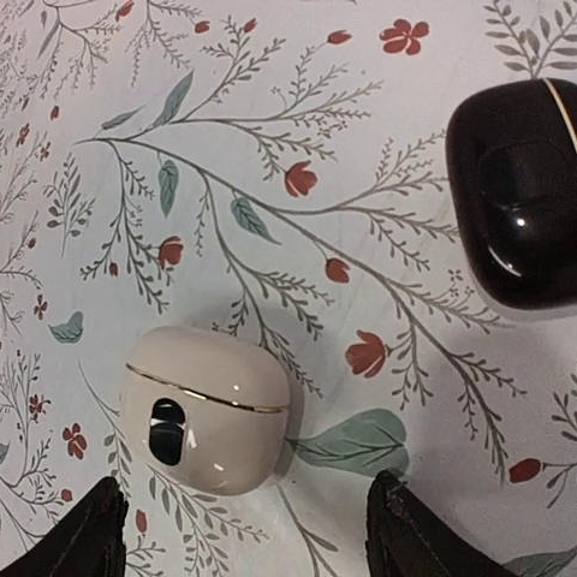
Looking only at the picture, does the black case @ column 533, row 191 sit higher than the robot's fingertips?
Yes

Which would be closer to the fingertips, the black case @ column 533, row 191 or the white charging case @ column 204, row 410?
The white charging case

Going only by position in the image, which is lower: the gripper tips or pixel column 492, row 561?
Pixel column 492, row 561

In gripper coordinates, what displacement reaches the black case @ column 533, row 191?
5.9 cm to the right / 7.6 cm up / 0.7 cm forward

